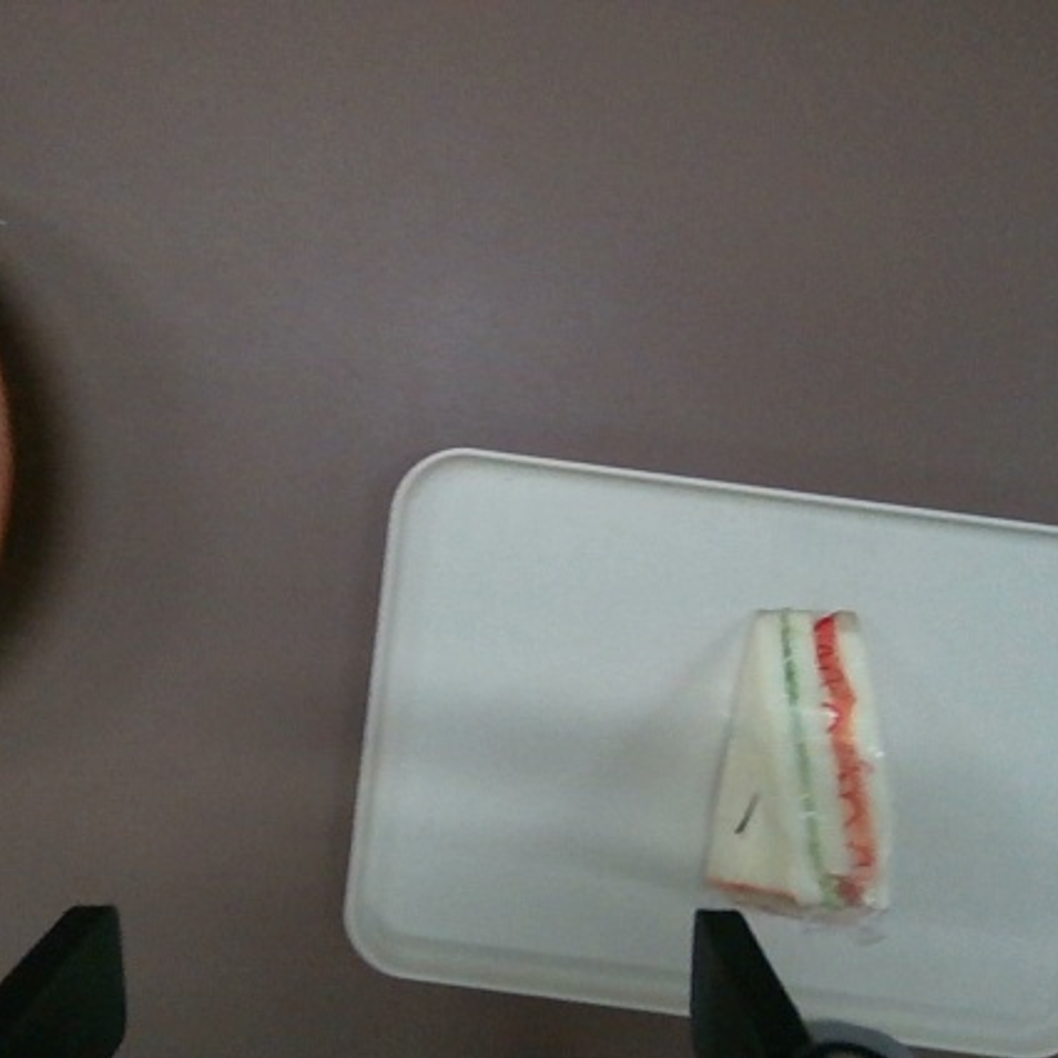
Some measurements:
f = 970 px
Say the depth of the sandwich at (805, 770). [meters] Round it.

About 0.43 meters.

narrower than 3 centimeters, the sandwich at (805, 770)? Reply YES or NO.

NO

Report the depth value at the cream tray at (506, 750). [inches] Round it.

It's 19 inches away.

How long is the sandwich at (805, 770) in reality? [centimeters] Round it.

I make the sandwich at (805, 770) about 14 centimeters.

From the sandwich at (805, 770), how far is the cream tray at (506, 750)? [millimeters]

Somewhere around 141 millimeters.

